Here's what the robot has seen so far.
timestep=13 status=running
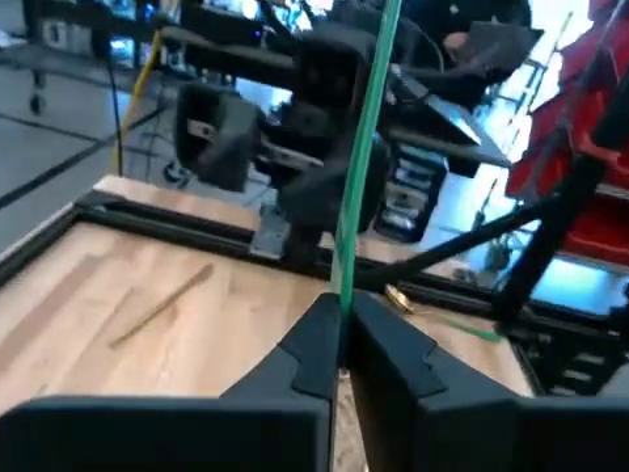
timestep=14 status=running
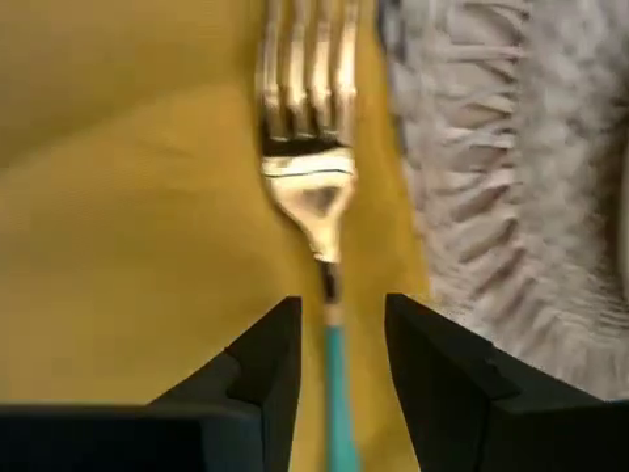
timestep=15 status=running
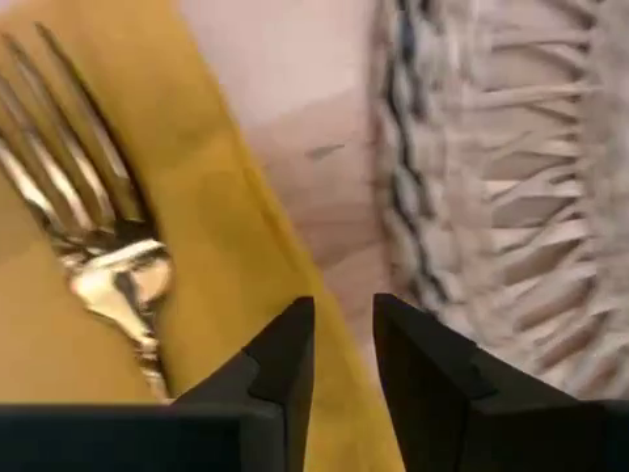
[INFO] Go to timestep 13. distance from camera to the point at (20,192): 2.07 m.
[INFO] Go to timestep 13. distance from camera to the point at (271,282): 0.67 m.
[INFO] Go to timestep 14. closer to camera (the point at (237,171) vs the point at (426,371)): The point at (426,371).
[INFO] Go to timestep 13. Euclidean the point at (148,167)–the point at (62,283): 2.15 m.
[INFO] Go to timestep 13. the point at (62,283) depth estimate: 0.55 m.
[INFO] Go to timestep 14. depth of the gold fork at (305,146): 0.11 m.
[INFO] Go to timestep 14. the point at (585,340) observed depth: 0.21 m.
